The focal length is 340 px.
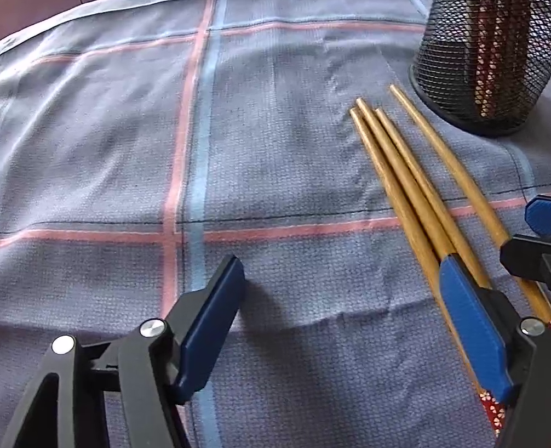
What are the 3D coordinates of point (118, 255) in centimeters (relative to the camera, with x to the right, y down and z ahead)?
(-6.8, 1.5, 13.5)

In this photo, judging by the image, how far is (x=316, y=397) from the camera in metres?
0.108

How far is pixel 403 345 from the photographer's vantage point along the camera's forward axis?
11.3cm

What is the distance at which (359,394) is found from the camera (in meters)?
0.107

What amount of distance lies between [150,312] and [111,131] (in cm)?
10.4

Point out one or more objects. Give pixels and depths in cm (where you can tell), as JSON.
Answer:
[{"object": "mesh holder", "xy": [496, 38]}, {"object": "plaid cloth", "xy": [118, 125], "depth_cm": 17.0}]

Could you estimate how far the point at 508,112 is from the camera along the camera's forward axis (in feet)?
0.453

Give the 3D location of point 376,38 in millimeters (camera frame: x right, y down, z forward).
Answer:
(64, -123, 192)

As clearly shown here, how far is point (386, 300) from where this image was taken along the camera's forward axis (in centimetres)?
12.2

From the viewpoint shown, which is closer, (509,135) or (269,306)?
(269,306)

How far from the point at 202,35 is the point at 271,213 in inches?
5.81

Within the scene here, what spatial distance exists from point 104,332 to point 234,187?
85 mm

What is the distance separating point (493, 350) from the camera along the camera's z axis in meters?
0.066

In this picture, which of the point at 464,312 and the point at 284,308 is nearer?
the point at 464,312

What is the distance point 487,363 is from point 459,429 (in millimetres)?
51

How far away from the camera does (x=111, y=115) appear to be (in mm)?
174

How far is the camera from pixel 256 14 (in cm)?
21.2
